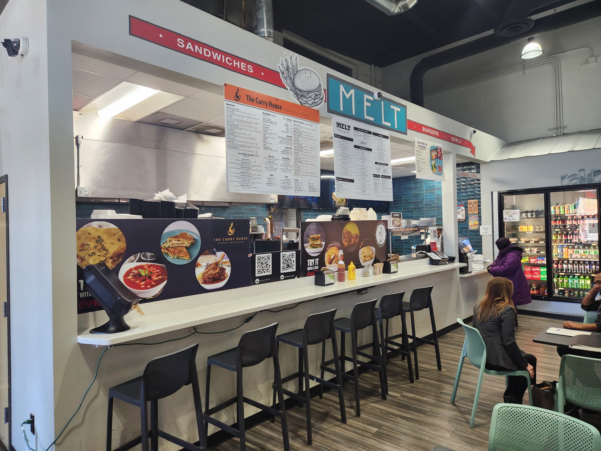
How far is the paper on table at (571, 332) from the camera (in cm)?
301.8
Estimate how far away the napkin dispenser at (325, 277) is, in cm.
364.1
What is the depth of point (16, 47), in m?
2.38
